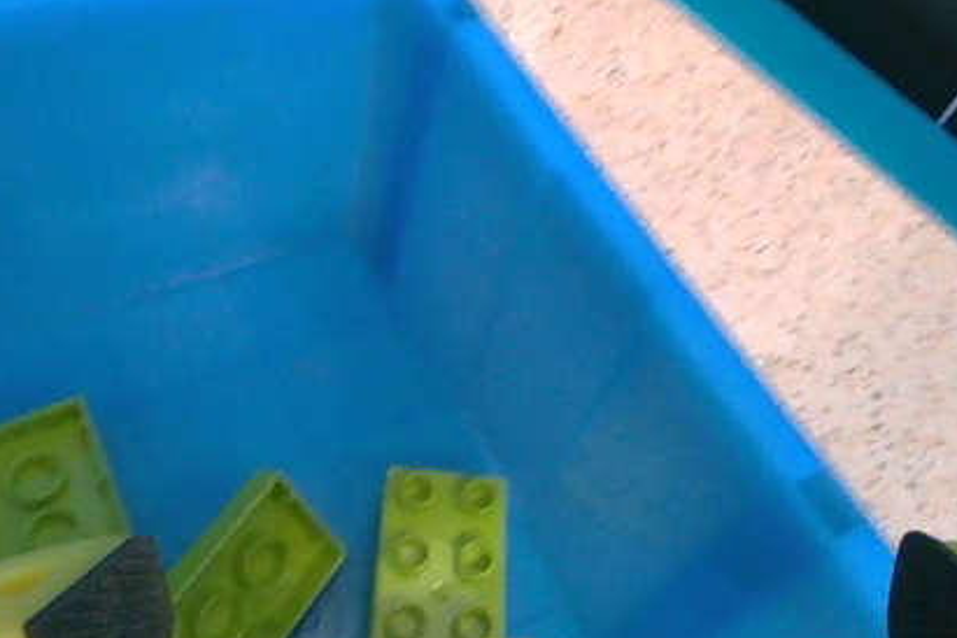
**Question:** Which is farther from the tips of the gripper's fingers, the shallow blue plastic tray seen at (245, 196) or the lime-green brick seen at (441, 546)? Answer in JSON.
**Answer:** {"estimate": "shallow blue plastic tray"}

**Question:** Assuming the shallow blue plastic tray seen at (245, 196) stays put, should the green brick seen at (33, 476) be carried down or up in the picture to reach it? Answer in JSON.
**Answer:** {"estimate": "up"}

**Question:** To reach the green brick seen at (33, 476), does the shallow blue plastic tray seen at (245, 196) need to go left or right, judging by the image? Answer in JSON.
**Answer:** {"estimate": "left"}

